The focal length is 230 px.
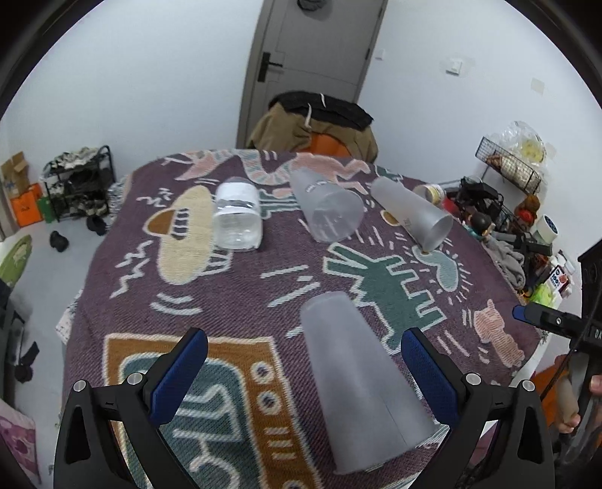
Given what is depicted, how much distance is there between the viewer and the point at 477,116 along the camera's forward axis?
0.673 m

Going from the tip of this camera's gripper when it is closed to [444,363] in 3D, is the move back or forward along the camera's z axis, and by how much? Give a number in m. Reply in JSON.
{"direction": "back", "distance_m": 0.057}

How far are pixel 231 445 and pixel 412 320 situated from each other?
25.5cm

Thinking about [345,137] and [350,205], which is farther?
[345,137]

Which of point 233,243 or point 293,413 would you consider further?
point 233,243

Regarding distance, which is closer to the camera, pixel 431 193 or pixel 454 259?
pixel 454 259

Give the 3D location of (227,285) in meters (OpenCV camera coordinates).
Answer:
(-0.086, 0.027, 0.253)

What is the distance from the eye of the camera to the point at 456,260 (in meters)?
0.407

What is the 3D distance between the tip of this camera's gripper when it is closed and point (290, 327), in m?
0.110

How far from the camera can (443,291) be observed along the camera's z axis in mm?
329

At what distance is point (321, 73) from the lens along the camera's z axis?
1.281m

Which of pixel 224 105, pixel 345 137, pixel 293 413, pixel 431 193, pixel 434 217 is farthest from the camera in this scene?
pixel 224 105

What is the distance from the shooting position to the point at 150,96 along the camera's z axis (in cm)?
101.0

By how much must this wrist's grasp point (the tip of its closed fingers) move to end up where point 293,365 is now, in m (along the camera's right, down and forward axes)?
(-0.009, 0.064, 0.074)

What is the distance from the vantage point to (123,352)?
0.535ft

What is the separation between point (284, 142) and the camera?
97.3 centimetres

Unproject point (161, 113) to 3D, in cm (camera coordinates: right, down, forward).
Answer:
(-97.9, -102.6, 114.1)

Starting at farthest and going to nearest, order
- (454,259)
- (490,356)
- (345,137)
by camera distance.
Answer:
(345,137)
(454,259)
(490,356)

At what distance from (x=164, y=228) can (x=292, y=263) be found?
19.4 centimetres

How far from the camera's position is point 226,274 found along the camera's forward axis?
26.4 cm

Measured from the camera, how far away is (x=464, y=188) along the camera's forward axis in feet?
1.877

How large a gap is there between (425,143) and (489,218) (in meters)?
0.803

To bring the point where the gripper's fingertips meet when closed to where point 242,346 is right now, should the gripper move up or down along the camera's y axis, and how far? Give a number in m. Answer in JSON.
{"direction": "down", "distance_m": 0.047}

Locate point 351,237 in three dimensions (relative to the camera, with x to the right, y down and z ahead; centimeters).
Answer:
(7.9, -4.0, 37.4)

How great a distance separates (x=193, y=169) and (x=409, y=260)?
1.499 feet

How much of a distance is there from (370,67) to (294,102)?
101.2cm

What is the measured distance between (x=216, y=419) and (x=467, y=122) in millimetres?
1298
